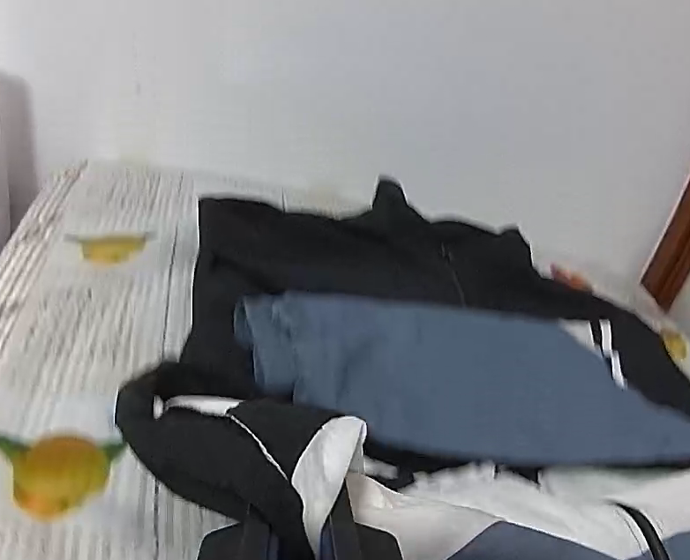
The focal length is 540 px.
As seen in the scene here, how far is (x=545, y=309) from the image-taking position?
603 mm

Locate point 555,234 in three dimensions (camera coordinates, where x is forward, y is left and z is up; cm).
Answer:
(80.6, -33.0, 7.7)

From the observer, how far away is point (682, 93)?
0.73 meters

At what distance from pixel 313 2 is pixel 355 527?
24.39 inches

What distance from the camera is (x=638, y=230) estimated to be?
837 mm

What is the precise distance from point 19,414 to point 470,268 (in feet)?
1.64

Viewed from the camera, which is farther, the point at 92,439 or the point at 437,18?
the point at 437,18

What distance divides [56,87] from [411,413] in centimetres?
54.9

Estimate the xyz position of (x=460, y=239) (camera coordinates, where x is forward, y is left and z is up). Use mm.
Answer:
(675, -145, 52)

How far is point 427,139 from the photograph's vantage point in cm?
69.6

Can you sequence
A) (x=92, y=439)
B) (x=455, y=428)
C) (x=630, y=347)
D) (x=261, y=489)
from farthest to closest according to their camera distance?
(x=630, y=347)
(x=455, y=428)
(x=92, y=439)
(x=261, y=489)

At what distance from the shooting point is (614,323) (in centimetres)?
61.4

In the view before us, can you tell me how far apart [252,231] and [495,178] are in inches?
15.74

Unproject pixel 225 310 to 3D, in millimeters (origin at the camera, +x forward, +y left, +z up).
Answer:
(382, 85, -22)

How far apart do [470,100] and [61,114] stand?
0.52 metres

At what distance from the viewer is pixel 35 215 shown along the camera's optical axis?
0.46 meters

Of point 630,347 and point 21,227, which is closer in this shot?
point 21,227

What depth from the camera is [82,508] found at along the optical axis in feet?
0.78

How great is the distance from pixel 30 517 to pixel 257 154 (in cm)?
52.0

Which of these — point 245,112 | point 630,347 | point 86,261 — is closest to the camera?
point 86,261

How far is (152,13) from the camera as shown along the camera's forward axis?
546 mm

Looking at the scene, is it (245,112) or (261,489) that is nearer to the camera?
(261,489)

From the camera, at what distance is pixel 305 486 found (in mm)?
107
